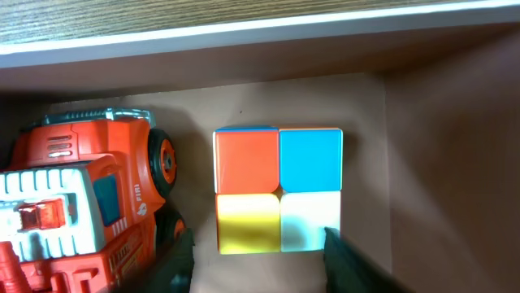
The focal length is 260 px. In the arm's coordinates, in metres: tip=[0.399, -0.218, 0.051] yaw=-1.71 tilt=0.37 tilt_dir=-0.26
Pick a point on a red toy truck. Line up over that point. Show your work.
Red toy truck: pixel (87, 179)
Where the gripper would land: (257, 231)
Error right in the image ≈ -0.058 m
Error up in the image ≈ 0.022 m
Image right, in the arm's axes = (cos(yaw), sin(yaw)) = (cos(-1.71), sin(-1.71)) = (-0.139, -0.990)
Image up, in the arm's axes = (-sin(yaw), cos(yaw)) = (0.990, -0.139)
Move = error right × image right + error up × image up = -0.058 × (-0.139, -0.990) + 0.022 × (0.990, -0.139) = (0.030, 0.054) m
Goal = tip + move = (0.399, -0.218) + (0.030, 0.054) = (0.429, -0.164) m
Distance to move = √(0.030² + 0.054²) = 0.062 m
Lined up to begin with (within 0.02 m)? 0.062 ≥ 0.02, so no
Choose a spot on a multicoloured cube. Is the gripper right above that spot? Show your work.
Multicoloured cube: pixel (279, 163)
Where the gripper would land: (257, 231)
Error right in the image ≈ 0.007 m
Error up in the image ≈ 0.026 m
Image right, in the arm's axes = (cos(yaw), sin(yaw)) = (cos(-1.71), sin(-1.71)) = (-0.139, -0.990)
Image up, in the arm's axes = (-sin(yaw), cos(yaw)) = (0.990, -0.139)
Move = error right × image right + error up × image up = 0.007 × (-0.139, -0.990) + 0.026 × (0.990, -0.139) = (0.025, -0.011) m
Goal = tip + move = (0.399, -0.218) + (0.025, -0.011) = (0.424, -0.229) m
Distance to move = √(0.025² + (-0.011)²) = 0.027 m
Lined up (within 0.02 m)? 0.027 ≥ 0.02, so no
